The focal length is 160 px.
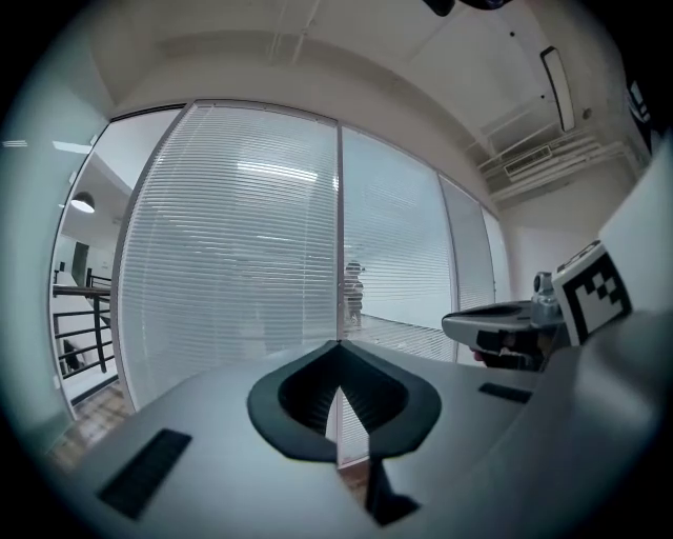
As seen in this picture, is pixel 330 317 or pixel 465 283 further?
pixel 465 283

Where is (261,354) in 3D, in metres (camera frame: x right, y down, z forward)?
(-0.311, 0.350, 0.566)

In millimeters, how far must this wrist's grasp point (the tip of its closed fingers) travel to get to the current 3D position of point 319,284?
597

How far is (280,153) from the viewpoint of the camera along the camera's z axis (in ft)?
2.327

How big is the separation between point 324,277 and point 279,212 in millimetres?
363

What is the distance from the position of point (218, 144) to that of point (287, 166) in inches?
16.14

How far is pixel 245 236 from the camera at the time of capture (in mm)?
609

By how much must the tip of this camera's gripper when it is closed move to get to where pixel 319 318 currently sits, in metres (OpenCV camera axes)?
(-0.090, 0.167, 0.568)

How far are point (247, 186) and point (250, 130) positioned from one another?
16.30 inches

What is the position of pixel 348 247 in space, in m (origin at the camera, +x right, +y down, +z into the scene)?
(0.053, -0.101, 0.773)

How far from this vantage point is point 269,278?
2.054ft

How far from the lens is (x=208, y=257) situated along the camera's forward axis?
541 mm

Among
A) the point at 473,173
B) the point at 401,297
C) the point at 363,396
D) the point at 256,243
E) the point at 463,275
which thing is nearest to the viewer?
the point at 363,396

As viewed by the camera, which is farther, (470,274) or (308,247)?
(470,274)

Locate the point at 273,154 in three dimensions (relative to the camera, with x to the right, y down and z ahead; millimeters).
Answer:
(-335, -601, 696)

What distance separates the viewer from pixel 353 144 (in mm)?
900

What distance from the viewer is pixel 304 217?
71.5 centimetres

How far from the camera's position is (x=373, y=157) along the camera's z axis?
3.089 feet

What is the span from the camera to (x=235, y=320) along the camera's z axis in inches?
21.67

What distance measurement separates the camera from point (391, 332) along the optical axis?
31.39 inches

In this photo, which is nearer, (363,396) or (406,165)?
(363,396)

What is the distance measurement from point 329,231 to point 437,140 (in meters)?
1.962

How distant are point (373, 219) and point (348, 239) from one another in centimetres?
21.1

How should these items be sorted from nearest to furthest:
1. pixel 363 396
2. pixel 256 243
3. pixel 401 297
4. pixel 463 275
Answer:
1. pixel 363 396
2. pixel 256 243
3. pixel 401 297
4. pixel 463 275

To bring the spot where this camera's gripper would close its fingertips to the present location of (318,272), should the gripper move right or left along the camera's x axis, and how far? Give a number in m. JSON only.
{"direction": "left", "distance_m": 0.096}

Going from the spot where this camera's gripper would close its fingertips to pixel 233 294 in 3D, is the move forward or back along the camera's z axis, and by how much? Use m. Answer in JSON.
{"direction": "forward", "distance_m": 0.454}

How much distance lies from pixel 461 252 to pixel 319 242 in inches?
47.63
